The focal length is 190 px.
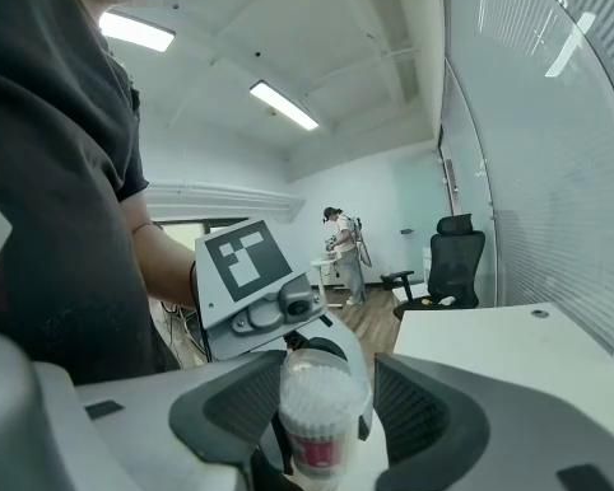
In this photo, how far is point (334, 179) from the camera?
3606 millimetres

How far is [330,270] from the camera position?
150.49 inches

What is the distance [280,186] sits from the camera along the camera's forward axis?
3996mm

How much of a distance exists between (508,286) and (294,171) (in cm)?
408.4

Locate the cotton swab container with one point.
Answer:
(312, 415)

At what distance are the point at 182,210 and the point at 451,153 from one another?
3390 mm

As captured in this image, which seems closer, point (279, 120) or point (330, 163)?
point (279, 120)

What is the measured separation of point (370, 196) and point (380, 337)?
7.842 feet

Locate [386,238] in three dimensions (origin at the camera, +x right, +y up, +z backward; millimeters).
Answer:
(1369, 129, -3153)

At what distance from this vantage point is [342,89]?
2.57 metres

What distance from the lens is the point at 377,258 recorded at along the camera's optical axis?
128.66 inches

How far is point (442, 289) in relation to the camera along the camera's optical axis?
1341 mm

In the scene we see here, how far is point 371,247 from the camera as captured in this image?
3.32m

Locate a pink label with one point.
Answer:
[312, 447]

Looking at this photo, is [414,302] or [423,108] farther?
[423,108]

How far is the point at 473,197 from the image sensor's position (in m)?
1.26

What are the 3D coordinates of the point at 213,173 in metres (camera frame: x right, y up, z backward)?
(-1.433, 1.091, -2.766)

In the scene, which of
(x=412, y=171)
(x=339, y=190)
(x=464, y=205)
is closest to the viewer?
(x=464, y=205)

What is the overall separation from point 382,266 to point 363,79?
309.6 cm
